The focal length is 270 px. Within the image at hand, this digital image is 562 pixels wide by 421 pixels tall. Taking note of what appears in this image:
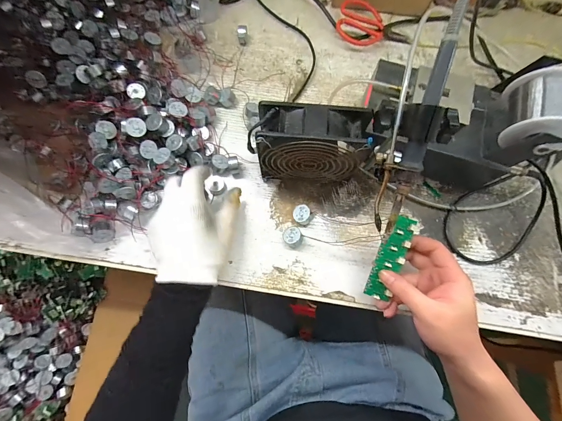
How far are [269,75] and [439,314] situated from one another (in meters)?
0.395

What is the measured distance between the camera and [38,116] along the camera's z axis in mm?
384

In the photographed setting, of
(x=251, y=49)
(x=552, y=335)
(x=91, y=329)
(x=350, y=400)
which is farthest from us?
(x=91, y=329)

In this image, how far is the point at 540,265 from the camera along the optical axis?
352 millimetres

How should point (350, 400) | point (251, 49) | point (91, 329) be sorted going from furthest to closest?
point (91, 329) → point (251, 49) → point (350, 400)

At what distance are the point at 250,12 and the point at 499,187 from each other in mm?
474

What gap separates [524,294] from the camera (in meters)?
0.342

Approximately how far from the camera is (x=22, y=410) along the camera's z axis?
45.2 cm

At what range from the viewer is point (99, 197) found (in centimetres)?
34.4

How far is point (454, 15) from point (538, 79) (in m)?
0.155

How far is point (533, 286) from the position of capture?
34.4 centimetres

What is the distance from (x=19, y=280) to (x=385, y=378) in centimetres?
59.6

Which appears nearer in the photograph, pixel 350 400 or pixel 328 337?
pixel 350 400

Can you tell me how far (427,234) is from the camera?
0.363 meters

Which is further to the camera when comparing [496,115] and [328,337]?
[328,337]

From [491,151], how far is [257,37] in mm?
382

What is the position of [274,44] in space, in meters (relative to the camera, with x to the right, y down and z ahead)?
(-0.011, -0.272, 0.445)

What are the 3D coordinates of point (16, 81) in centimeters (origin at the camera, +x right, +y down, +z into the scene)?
(-37.7, -18.4, 38.5)

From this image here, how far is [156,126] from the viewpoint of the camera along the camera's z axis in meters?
0.344

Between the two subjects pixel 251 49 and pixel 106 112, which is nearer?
pixel 106 112

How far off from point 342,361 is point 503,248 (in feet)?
0.909

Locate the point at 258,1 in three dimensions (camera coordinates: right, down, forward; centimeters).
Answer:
(-3.8, -35.5, 45.9)

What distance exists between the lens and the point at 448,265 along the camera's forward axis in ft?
0.950
